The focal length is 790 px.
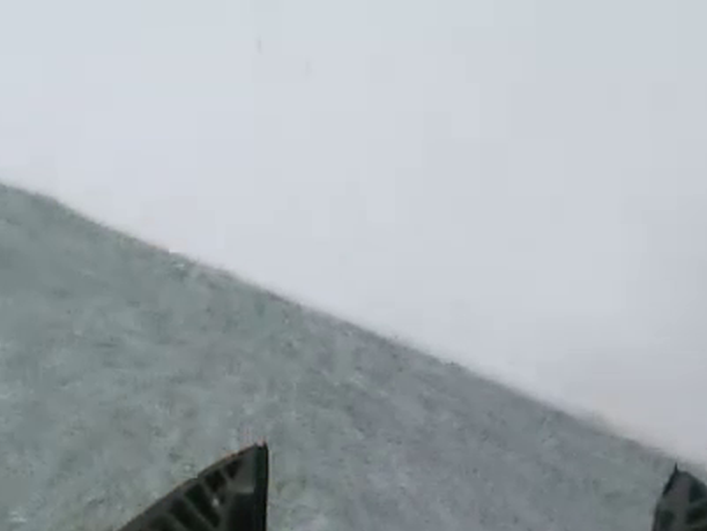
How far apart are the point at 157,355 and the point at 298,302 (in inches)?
4.06

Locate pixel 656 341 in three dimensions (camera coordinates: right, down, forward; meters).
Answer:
(0.174, 0.044, 0.454)

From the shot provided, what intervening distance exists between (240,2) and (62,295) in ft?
0.639

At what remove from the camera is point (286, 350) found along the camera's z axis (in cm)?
46.7

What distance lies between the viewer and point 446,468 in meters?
0.430

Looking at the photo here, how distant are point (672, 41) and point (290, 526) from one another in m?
0.293

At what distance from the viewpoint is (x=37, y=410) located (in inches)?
15.97

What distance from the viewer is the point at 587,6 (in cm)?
37.2

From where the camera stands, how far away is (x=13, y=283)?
1.532 feet

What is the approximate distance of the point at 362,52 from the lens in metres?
0.425

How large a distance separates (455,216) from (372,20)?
0.383 ft

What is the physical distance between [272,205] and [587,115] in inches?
7.78

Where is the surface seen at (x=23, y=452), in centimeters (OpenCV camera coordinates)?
(-16.1, 9.1, 38.6)

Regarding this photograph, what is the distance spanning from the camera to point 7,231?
0.497m

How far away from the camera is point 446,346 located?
1.609ft

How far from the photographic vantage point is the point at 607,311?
456 millimetres

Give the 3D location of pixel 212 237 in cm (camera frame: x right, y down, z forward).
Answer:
(-9.5, -1.9, 53.7)

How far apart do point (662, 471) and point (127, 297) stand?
329 millimetres
